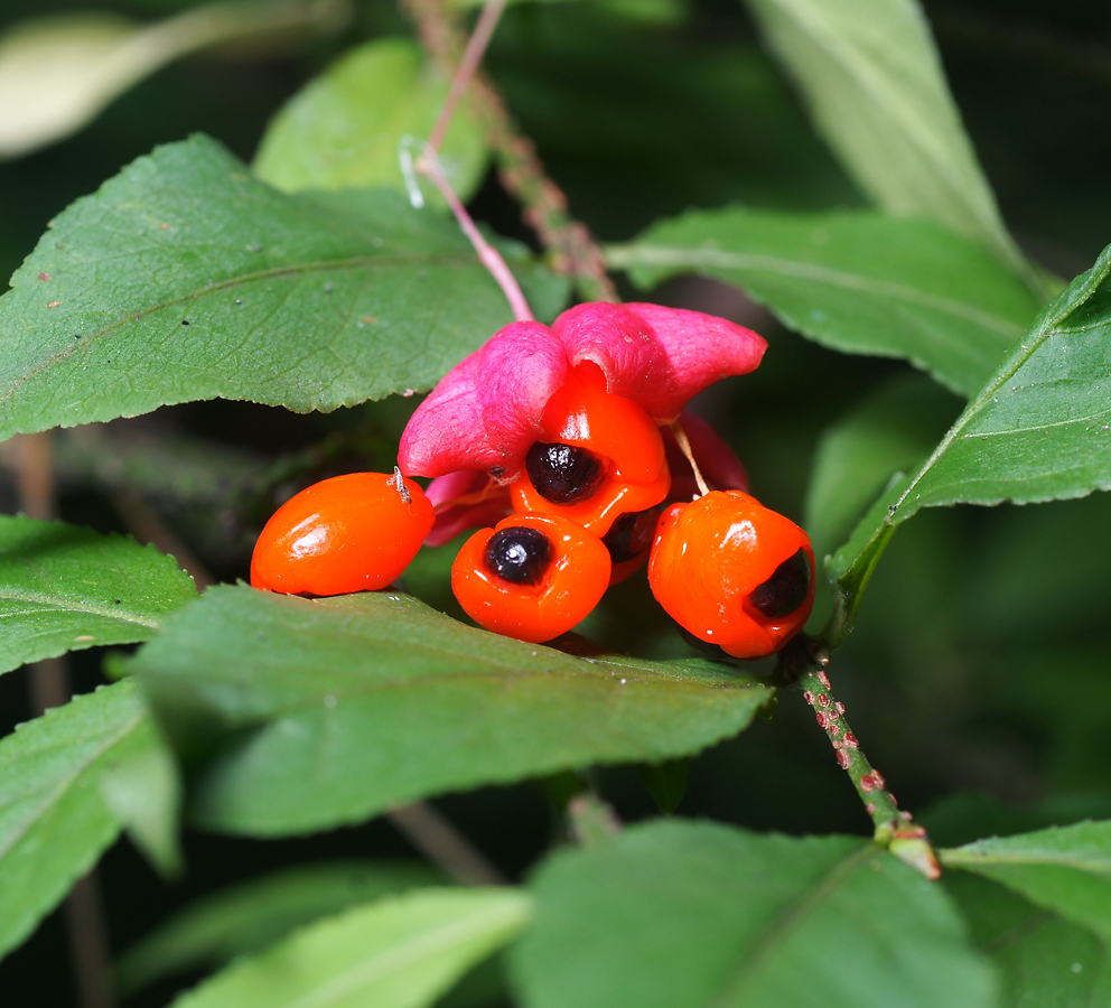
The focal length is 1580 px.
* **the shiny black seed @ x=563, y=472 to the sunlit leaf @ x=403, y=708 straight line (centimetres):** 1.4
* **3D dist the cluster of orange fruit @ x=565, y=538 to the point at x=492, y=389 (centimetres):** 0.7
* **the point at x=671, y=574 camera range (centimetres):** 6.6
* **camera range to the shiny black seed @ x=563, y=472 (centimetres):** 6.5
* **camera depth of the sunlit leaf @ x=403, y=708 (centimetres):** 5.6
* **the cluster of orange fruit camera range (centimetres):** 6.5
